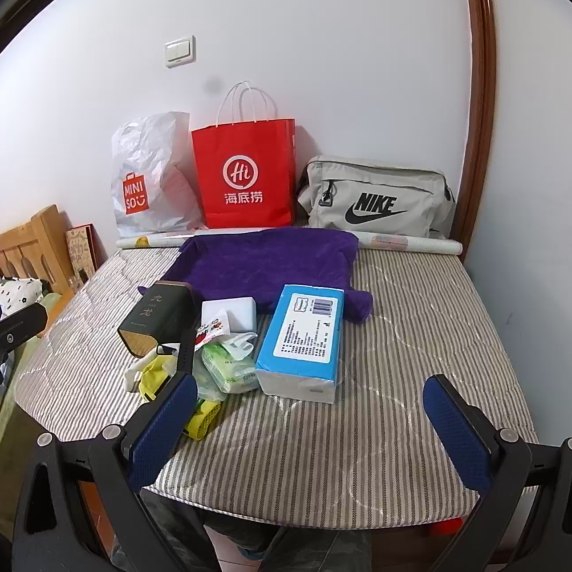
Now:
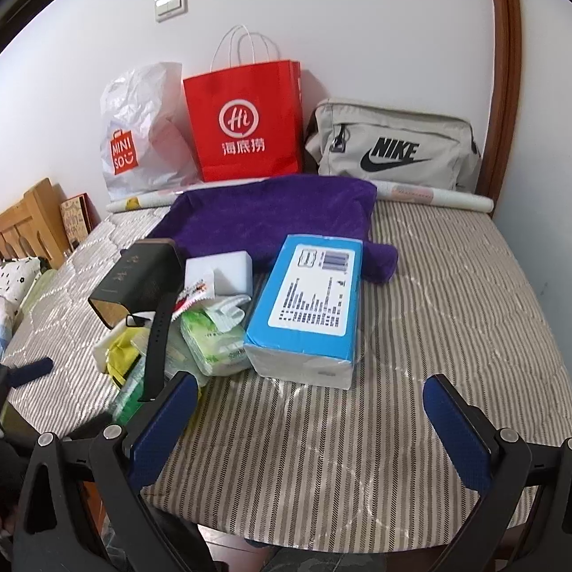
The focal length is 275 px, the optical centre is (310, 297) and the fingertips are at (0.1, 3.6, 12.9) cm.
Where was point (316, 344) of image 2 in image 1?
[308, 369]
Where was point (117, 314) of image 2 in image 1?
[146, 344]
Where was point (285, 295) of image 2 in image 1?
[285, 333]
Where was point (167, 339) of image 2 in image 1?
[192, 366]
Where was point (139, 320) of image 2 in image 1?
[167, 349]
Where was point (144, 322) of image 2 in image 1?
[171, 351]
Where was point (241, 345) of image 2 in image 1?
[252, 370]
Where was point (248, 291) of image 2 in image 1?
[254, 329]
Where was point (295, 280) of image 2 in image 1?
[292, 322]
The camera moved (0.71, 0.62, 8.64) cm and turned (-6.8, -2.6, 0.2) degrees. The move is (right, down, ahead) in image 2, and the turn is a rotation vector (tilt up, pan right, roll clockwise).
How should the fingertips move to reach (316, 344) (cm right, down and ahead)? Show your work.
Same point in image 1: (308, 369)
Lens distortion: small
Without the rotation = (308, 369) rotated by (6.8, 2.6, -0.2) degrees = (321, 335)
Disparity in y = 335 - 344 = -9 px, too small to triangulate
Estimated depth: about 20.9 cm
Right of the camera = (x - centre x) * depth / focal length = (316 - 310) * 20.9 / 275 = 0.5 cm
Down from the camera = (y - centre y) * depth / focal length = (344 - 297) * 20.9 / 275 = 3.6 cm
Offset = (right, down, depth) - fingertips = (0.5, 3.6, 20.9) - (0.1, 3.6, 12.9) = (0.4, 0.0, 8.0) cm
Would the fingertips close on that exact spot? no
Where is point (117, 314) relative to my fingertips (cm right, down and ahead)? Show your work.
Same point in image 1: (146, 344)
Lens distortion: too large to triangulate
Estimated depth: about 26.1 cm
Right of the camera: about -22.4 cm
Down from the camera: about 2.1 cm
Offset = (right, down, depth) - fingertips = (-22.4, 2.1, 26.1) - (0.1, 3.6, 12.9) = (-22.5, -1.5, 13.2) cm
Would the fingertips close on that exact spot? no
